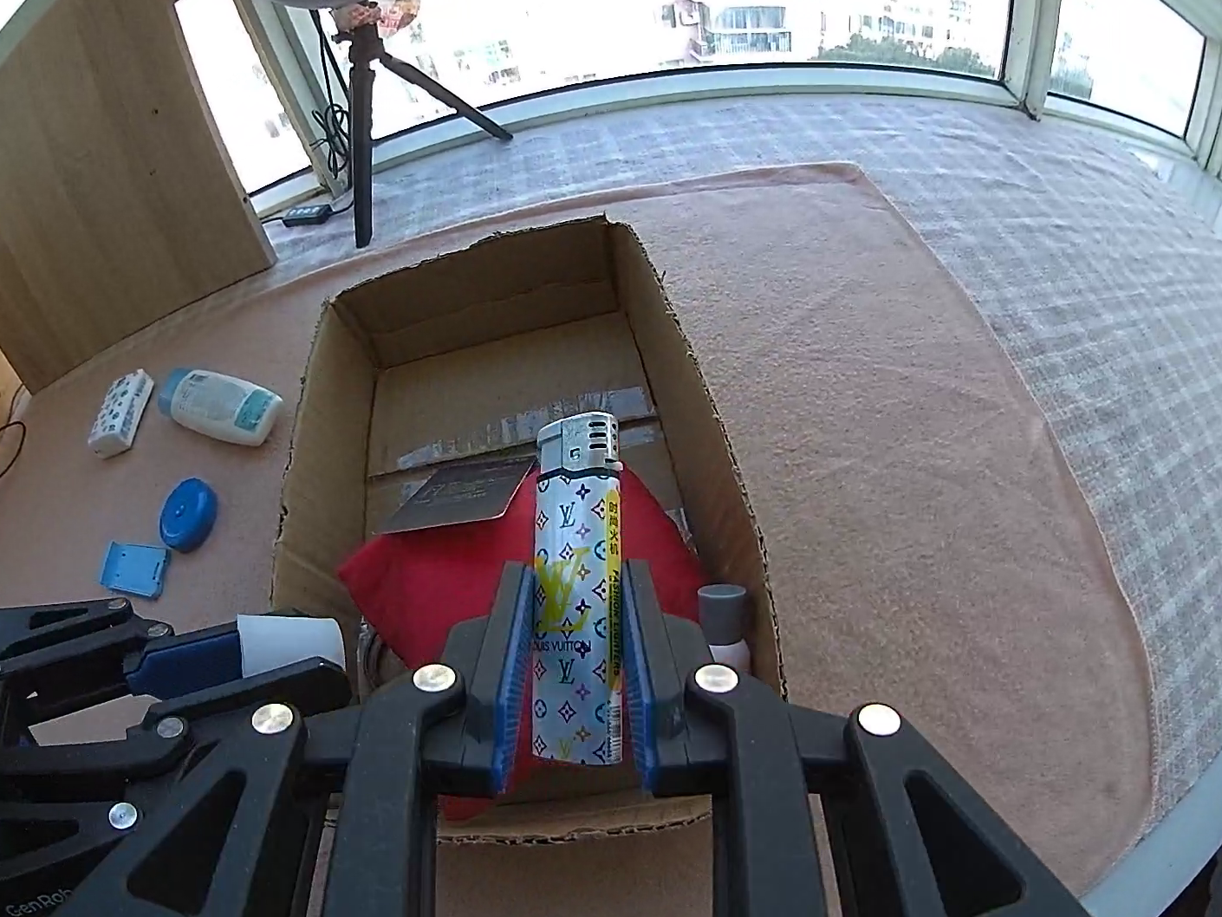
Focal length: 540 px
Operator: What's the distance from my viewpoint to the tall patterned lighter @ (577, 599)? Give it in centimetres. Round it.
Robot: 11
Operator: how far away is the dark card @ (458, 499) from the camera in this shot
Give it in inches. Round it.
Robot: 8
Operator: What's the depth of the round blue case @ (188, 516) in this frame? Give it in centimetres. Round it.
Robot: 27
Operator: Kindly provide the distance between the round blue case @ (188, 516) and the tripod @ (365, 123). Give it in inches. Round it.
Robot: 13
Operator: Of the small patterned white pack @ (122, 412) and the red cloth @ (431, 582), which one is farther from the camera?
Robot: small patterned white pack
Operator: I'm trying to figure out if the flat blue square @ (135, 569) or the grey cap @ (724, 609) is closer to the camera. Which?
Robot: grey cap
